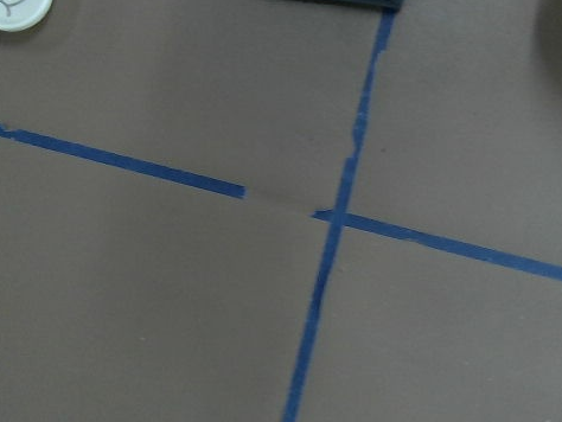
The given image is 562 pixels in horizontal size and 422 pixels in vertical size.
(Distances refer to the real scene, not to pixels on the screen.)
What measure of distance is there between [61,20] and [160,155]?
0.137m

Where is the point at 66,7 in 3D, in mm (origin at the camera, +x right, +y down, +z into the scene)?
(-171, -162, 429)

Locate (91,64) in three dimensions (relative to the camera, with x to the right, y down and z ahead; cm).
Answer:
(-14.9, -11.5, 42.6)

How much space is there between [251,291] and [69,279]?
14.0cm

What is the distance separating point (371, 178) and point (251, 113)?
10.4cm

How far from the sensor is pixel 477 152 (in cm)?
40.7

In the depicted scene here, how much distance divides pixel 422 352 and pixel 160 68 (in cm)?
29.2

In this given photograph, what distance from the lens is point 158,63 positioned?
423 millimetres

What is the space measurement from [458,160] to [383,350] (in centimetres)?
15.0

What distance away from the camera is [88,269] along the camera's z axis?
419 millimetres

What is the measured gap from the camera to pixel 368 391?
40.5 centimetres

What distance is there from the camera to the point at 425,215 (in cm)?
40.8

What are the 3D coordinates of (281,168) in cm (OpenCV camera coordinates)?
(0.0, -3.2, 41.5)

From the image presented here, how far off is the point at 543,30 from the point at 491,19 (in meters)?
0.039

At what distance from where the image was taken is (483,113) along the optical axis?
408 millimetres

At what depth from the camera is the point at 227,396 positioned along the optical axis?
1.344ft

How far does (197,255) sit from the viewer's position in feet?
1.362

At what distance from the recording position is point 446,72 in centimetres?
41.1
